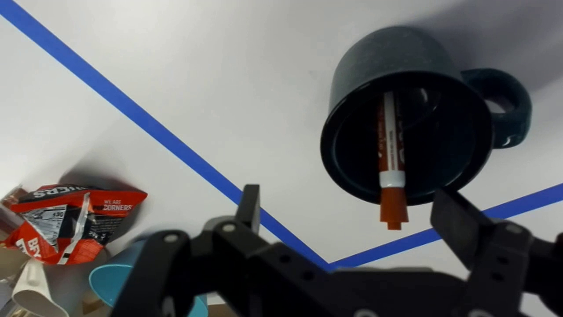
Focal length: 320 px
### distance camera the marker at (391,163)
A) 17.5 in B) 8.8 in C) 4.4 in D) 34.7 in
B

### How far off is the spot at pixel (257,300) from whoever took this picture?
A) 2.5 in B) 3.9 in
B

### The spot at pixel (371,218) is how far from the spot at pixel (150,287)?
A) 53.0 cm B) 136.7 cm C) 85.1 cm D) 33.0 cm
D

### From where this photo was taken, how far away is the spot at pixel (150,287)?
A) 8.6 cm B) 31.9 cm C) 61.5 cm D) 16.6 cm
A

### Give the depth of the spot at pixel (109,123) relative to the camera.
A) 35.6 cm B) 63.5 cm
A

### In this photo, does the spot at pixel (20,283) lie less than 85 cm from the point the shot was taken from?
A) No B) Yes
B

